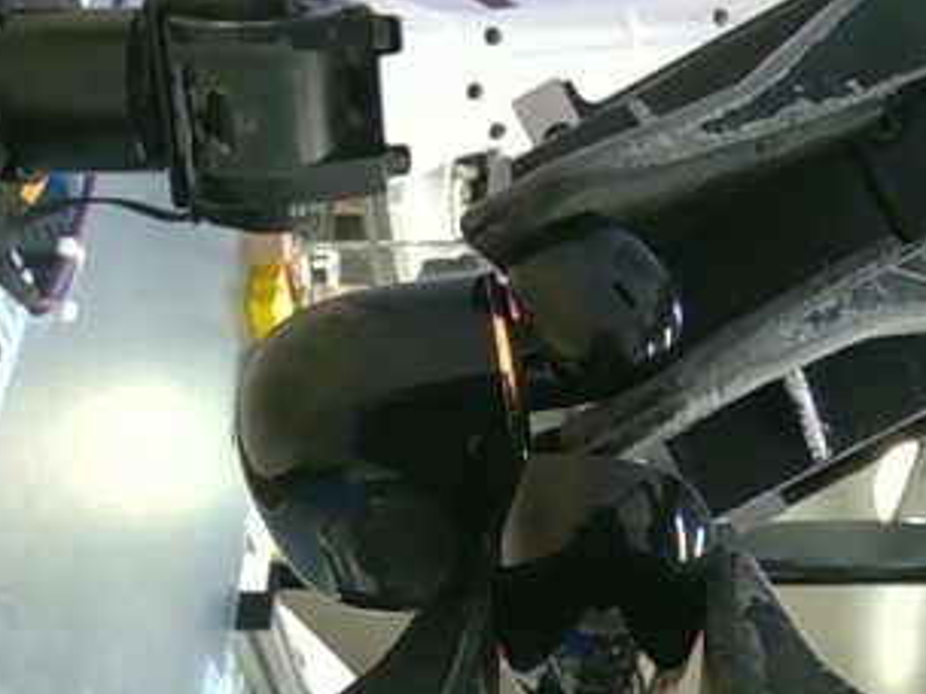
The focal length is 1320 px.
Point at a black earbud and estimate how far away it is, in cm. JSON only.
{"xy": [607, 525], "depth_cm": 12.7}
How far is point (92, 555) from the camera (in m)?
0.62
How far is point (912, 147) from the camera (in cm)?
20.2
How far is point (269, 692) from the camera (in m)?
0.95
